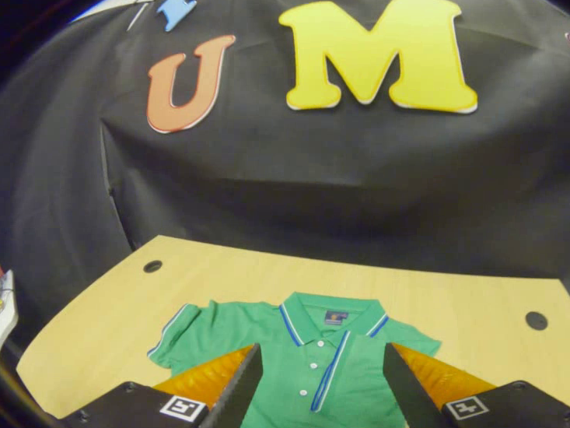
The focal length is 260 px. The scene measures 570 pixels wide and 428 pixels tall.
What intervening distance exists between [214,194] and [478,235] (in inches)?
24.66

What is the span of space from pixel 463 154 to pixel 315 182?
0.955 feet

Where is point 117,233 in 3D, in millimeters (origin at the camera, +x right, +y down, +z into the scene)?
(-630, 57, 777)

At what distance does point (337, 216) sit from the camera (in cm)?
51.8

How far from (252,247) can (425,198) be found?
1.510 feet

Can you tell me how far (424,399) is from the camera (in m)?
0.060

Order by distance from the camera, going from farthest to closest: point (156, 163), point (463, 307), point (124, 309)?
point (156, 163), point (124, 309), point (463, 307)

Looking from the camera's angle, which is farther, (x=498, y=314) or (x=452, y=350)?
(x=498, y=314)

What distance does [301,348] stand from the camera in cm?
30.6

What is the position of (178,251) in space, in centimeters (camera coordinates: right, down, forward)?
(-28.5, 10.4, 61.4)

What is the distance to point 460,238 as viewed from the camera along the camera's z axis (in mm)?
409

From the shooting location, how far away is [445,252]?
439 millimetres

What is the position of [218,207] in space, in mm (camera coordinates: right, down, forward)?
(-179, -23, 652)

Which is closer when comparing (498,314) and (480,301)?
(498,314)

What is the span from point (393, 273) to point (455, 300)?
145 mm

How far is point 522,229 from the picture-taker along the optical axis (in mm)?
324

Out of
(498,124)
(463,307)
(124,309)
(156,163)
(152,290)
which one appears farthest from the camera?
(156,163)

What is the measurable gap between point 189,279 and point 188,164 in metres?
0.333

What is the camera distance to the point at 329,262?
0.523 m

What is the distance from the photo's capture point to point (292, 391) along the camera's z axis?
0.770 feet

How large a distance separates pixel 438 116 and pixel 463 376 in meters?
0.416

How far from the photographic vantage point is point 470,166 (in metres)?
0.339

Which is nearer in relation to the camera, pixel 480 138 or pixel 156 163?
pixel 480 138
